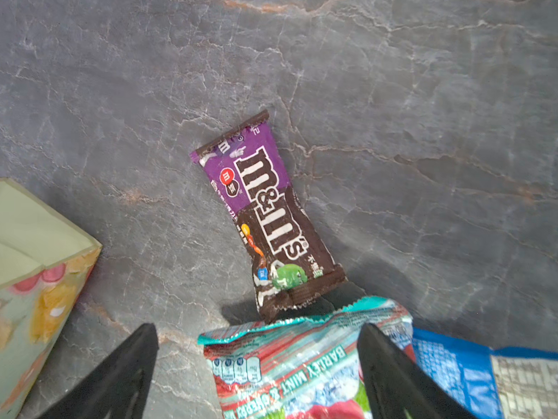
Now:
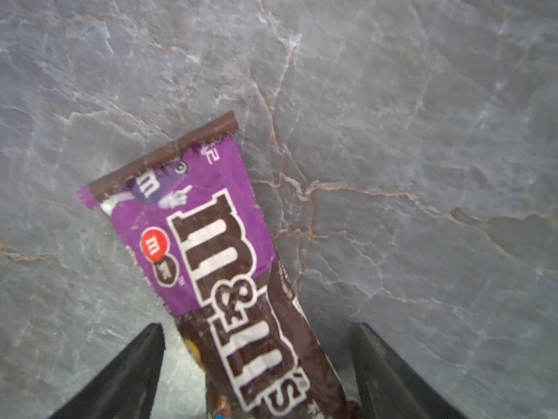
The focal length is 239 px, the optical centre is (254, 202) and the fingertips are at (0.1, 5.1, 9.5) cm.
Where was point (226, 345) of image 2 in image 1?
[263, 220]
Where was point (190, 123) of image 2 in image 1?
[245, 120]
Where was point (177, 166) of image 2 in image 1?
[238, 138]
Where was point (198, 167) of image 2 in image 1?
[249, 137]
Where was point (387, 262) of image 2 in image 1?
[357, 190]
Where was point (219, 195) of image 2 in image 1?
[260, 149]
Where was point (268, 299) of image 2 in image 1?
[285, 199]
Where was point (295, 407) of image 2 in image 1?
[301, 256]
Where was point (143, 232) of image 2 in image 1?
[221, 170]
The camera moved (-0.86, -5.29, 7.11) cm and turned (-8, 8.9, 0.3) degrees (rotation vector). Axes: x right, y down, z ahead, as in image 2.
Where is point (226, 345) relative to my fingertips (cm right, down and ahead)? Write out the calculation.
Same point in image 1: (263, 220)
Lens distortion: small
Without the rotation = (263, 220) rotated by (8, -8.9, -0.3) degrees = (226, 187)
Shift in y = 187 - 345 = -158 px
Pixels from centre = 187 - 202 = -15 px
Depth = (focal length × move down - pixels from centre × move ahead) / shift = (239 × (-5.29) - (-15) × 7.11) / (-158) = (-1264.31 - (-106.65)) / (-158) = -1157.66 / (-158) = 7.3 cm
Right of the camera ≈ -0.8 cm
Down from the camera ≈ 4.1 cm
From the fingertips = (right, down, depth) - fingertips = (-0.8, 4.1, 7.3) - (0.1, 5.1, 9.5) = (-0.9, -1.0, -2.2) cm
Between the fingers? no
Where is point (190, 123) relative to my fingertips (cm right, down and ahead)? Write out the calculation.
Same point in image 1: (245, 120)
Lens distortion: small, but non-square pixels can throw off triangulation
Depth by eye ≈ 9.9 cm
Right of the camera ≈ -2.6 cm
Down from the camera ≈ -3.0 cm
From the fingertips = (right, down, depth) - fingertips = (-2.6, -3.0, 9.9) - (0.1, 5.1, 9.5) = (-2.7, -8.1, 0.4) cm
Between the fingers? no
